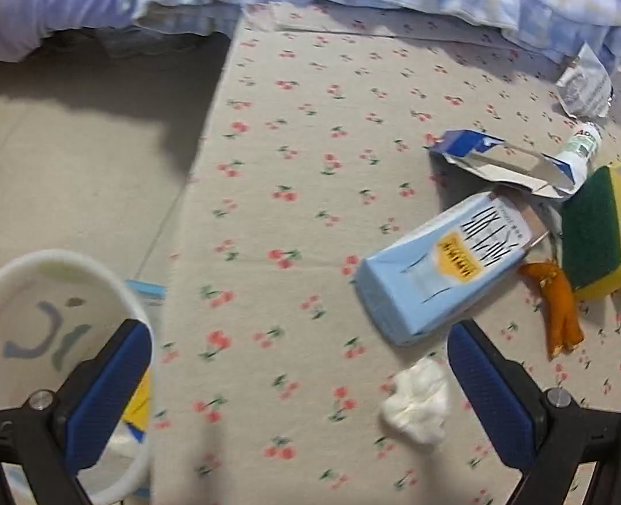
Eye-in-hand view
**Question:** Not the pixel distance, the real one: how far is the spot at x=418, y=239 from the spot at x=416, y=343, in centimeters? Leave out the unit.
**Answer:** 6.1

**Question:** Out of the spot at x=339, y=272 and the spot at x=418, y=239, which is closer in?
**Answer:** spot at x=418, y=239

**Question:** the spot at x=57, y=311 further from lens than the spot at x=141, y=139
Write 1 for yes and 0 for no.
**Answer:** 0

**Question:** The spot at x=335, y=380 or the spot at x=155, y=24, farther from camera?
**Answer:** spot at x=155, y=24

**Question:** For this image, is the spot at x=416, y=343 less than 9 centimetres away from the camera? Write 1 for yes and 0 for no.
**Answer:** 0

